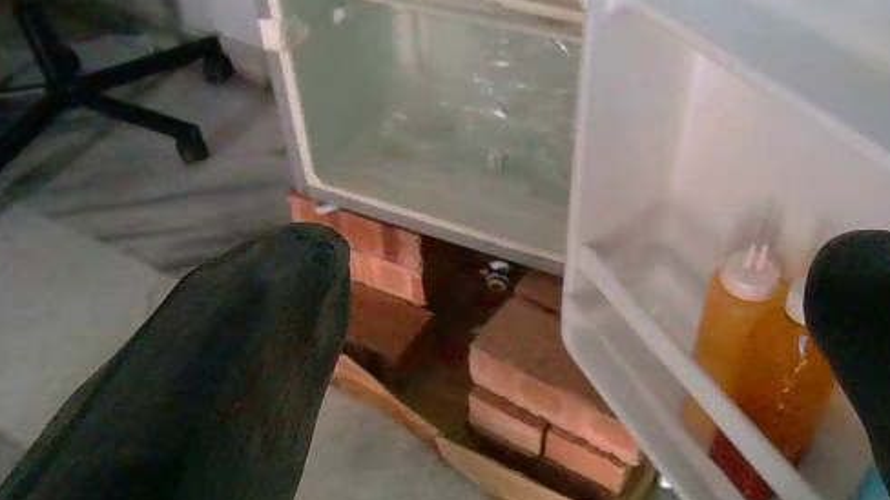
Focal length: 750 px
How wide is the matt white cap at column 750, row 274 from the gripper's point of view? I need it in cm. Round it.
4 centimeters
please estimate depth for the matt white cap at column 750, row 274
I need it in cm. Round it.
50 centimeters
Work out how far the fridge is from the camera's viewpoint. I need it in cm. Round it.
48 centimeters
